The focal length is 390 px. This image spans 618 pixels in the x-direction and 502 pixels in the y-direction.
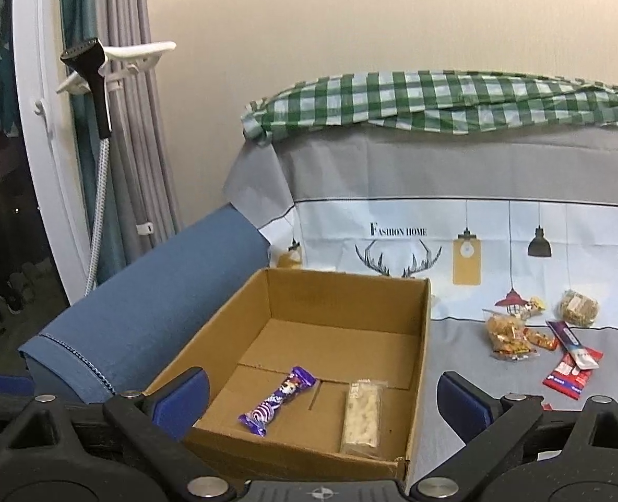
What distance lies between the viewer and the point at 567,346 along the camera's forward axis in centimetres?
49.6

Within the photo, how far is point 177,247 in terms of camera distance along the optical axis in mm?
653

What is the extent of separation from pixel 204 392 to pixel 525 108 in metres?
0.797

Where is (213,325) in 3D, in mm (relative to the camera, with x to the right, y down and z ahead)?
(-123, 94, 482)

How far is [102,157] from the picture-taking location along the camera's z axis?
0.796 meters

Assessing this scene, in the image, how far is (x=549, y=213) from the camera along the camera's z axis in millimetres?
680

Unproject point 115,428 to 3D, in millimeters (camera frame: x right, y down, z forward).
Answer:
(-43, 38, 73)

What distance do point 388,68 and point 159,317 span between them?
747 millimetres

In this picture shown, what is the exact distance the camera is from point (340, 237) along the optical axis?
32.27 inches

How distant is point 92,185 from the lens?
918 millimetres

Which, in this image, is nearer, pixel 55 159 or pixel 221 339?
pixel 221 339

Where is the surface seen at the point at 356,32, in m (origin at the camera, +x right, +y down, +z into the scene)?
(0.110, -0.537, 0.844)

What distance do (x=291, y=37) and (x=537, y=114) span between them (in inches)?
24.30

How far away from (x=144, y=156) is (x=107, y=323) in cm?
71.9

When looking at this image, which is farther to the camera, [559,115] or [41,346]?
[559,115]

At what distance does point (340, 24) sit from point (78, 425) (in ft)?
3.250

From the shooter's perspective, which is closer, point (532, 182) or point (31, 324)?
point (532, 182)

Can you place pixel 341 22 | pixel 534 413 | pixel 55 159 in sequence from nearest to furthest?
pixel 534 413
pixel 341 22
pixel 55 159

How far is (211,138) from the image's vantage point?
3.520ft

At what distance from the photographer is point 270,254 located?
0.783m

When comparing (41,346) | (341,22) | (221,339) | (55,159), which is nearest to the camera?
(41,346)

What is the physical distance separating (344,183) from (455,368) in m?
0.446

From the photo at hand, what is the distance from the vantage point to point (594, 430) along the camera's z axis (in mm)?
63
